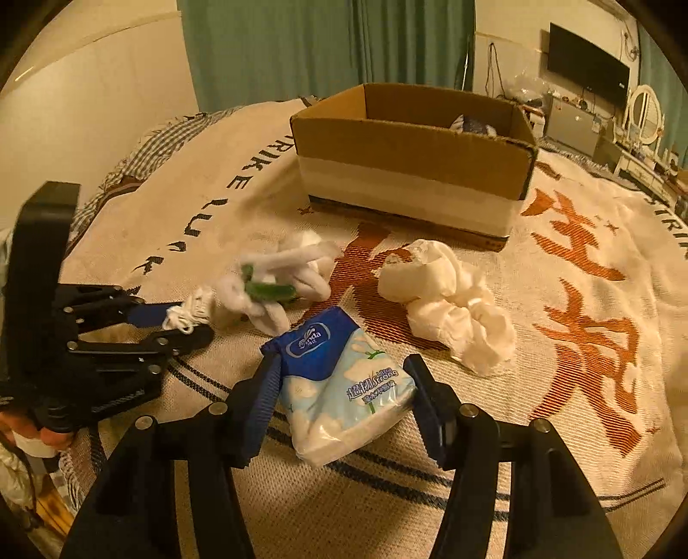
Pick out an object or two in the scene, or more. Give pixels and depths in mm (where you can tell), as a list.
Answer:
- blue-and-white tissue pack (340, 383): 97 mm
- green band (271, 292)
- crumpled white cloth (450, 301): 140 mm
- cardboard box (413, 172): 191 mm

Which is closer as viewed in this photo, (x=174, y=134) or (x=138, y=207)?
(x=138, y=207)

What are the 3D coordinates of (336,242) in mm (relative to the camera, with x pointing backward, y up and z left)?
(-241, 42, 6)

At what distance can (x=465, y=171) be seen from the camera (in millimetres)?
171

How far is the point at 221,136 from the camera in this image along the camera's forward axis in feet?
1.27

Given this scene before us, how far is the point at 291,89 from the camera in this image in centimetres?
111.1

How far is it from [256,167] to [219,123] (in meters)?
0.16

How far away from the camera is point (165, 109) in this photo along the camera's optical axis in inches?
21.61

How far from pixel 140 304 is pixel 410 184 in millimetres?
232

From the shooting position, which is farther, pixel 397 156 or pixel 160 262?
pixel 160 262

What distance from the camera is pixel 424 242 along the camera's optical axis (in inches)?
5.64

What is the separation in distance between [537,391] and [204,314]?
0.23 m

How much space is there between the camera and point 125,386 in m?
0.09

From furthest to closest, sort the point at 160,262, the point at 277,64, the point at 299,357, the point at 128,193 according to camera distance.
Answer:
the point at 277,64, the point at 128,193, the point at 160,262, the point at 299,357

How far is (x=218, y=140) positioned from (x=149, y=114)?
18.26 inches

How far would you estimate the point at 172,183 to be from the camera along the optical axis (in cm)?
32.3

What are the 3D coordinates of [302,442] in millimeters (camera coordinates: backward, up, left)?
(-81, -54, 14)

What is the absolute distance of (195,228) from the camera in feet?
0.98
